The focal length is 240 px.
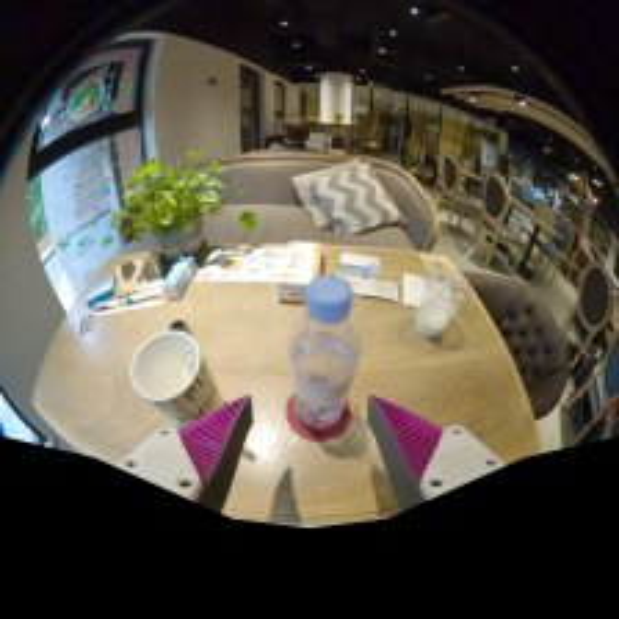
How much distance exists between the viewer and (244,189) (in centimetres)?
137.2

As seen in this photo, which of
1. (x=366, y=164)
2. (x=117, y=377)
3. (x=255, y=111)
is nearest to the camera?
(x=117, y=377)

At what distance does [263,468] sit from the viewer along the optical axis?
0.253 metres

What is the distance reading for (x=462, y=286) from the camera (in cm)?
36.9

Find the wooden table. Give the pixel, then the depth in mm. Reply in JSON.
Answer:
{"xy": [388, 346], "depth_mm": 404}

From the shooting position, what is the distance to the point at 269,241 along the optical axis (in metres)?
1.095

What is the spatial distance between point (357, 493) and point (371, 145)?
5.418 metres

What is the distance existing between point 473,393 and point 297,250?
1.516 ft

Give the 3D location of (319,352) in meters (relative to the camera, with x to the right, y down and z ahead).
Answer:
(0.006, 0.034, 0.183)

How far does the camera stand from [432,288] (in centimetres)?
36.6

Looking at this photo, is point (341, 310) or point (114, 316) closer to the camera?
point (341, 310)

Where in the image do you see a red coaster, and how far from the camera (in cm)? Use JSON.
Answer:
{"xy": [319, 432], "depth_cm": 29.3}

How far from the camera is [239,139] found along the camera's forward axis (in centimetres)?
269.1

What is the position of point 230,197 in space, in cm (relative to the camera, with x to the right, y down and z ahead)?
(-52.4, -72.3, 139.9)

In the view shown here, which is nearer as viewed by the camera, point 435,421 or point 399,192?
point 435,421

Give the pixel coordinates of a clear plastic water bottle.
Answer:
[324,357]

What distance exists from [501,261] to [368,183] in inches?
86.02

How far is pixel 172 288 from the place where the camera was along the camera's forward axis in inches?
18.04

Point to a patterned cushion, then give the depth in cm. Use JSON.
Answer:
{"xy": [352, 194], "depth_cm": 115.2}

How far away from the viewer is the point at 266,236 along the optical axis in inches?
44.46

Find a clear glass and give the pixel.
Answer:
(435, 299)

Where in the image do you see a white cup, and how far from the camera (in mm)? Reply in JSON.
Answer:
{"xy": [169, 371], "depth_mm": 255}

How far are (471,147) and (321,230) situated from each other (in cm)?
656.6
